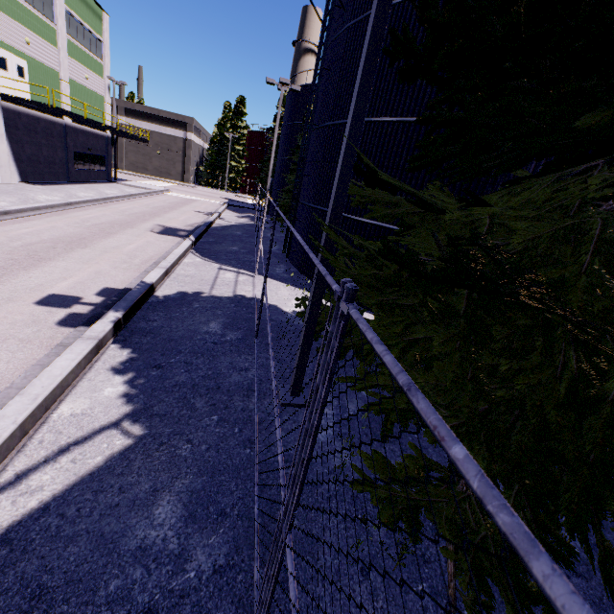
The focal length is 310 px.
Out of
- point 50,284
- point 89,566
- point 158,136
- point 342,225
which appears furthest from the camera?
point 158,136

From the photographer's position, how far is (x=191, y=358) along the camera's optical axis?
6281mm

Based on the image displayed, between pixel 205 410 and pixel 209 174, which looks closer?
pixel 205 410

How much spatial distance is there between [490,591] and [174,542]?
282cm

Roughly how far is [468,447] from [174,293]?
9.06 meters

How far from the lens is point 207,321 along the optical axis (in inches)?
305

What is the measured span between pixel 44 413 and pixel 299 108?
104ft

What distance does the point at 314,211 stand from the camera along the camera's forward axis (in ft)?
42.4

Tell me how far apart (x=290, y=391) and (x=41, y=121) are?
30.0m

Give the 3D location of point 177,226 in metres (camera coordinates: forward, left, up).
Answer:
(18.78, 7.89, 4.90)

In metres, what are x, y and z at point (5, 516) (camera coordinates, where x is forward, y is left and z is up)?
(3.23, 3.17, -2.20)

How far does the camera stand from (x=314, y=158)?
1319cm

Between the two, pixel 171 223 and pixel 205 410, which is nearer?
pixel 205 410

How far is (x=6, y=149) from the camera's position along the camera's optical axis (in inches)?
768

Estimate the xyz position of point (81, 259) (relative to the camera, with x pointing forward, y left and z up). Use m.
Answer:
(10.30, 7.58, 1.59)

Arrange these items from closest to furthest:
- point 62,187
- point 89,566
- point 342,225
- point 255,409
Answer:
point 89,566, point 255,409, point 342,225, point 62,187

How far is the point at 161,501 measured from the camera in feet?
11.3

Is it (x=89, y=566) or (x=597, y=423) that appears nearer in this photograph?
(x=597, y=423)

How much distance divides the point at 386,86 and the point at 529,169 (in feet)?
16.2

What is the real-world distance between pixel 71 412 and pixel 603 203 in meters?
7.86

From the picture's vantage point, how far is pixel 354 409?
18.6 ft

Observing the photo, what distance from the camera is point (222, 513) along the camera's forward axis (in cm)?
346

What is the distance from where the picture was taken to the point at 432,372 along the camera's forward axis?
12.8ft
